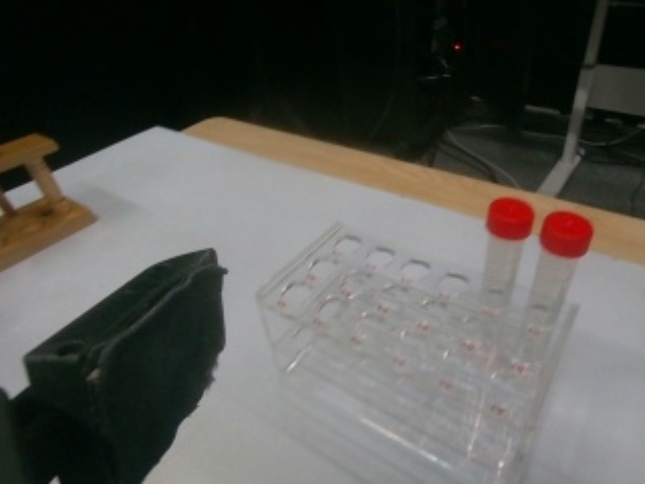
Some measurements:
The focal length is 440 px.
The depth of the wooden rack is 0.40 m.
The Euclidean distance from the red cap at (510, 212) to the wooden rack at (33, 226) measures 0.44 m.
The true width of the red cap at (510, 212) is 0.02 m.
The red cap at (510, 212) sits 0.20 m from the camera.
